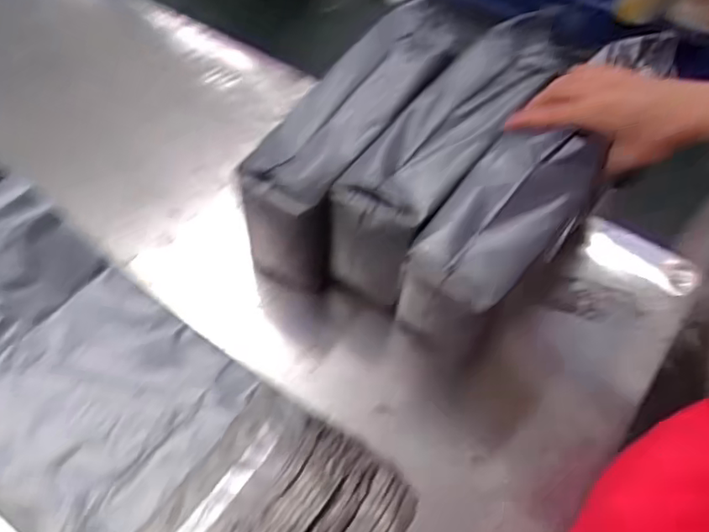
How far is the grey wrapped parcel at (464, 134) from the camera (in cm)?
63.7
